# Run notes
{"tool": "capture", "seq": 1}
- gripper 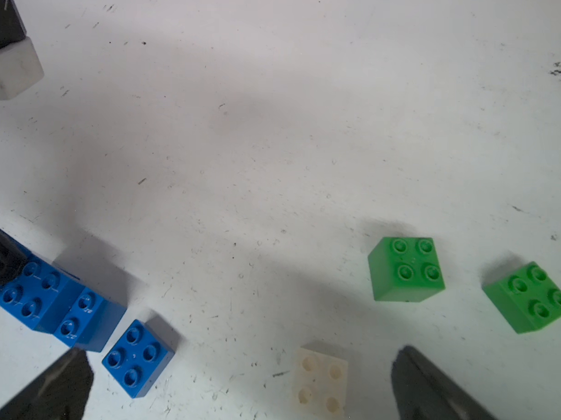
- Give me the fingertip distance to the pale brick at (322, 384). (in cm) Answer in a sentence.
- Distance is 12 cm.
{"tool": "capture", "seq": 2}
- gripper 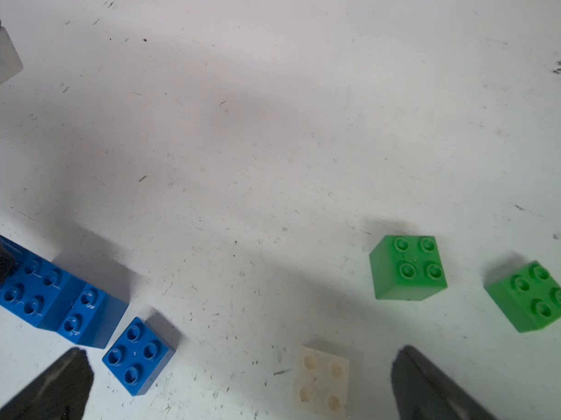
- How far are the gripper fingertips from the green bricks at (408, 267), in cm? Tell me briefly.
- Around 14 cm to the green bricks at (408, 267).
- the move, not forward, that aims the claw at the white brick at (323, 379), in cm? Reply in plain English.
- 5 cm right and 9 cm down in the gripper's own frame.
